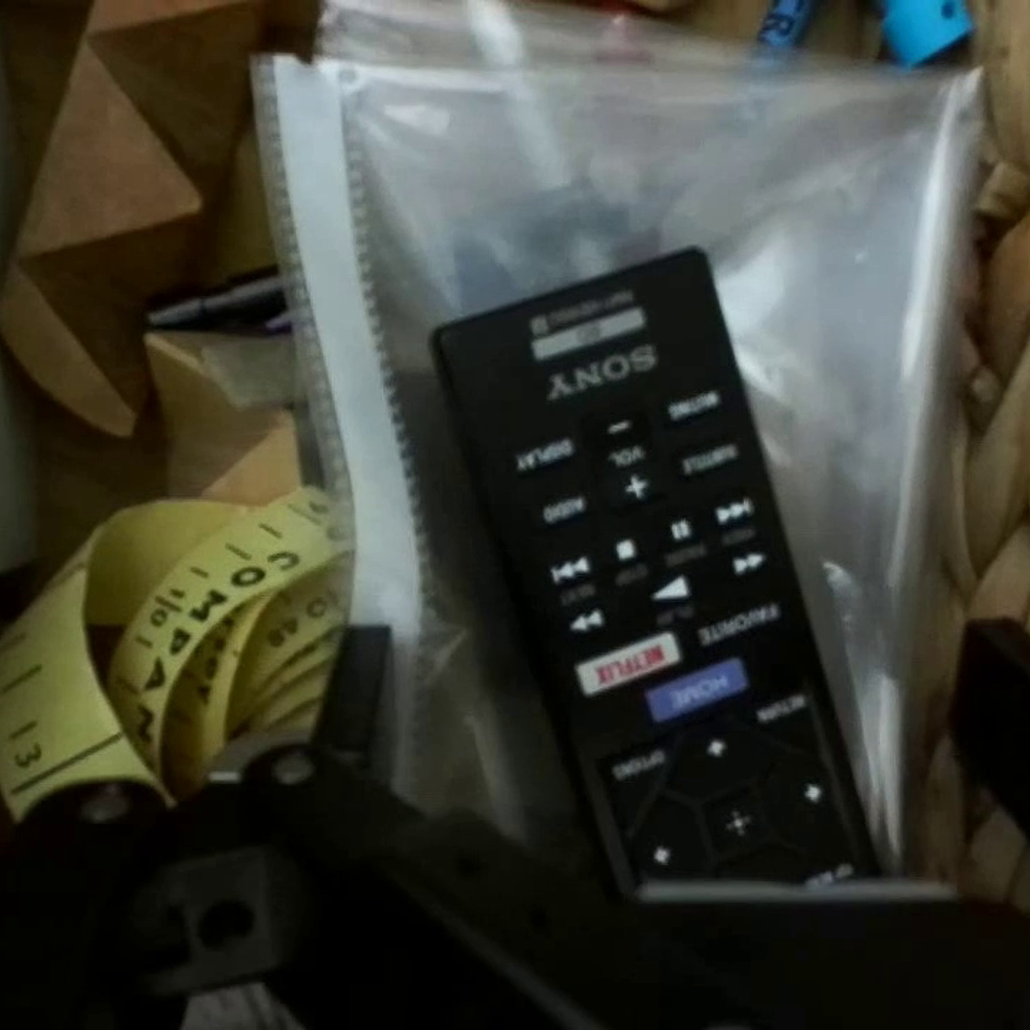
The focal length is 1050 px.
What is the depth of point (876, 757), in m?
0.18
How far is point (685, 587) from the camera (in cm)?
15.6
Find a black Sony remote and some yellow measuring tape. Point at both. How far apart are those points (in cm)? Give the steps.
Black Sony remote: pixel (655, 572), depth ≈ 15.5 cm
Yellow measuring tape: pixel (55, 701), depth ≈ 13.5 cm
Difference across the image ≈ 8.2 cm
Depth difference = 15.5 − 13.5 = 2.0 cm
Straight-line distance = √(difference across the image² + depth difference²) = √(8.2² + 2.0²) = 8.4 cm
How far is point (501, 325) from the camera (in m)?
0.15
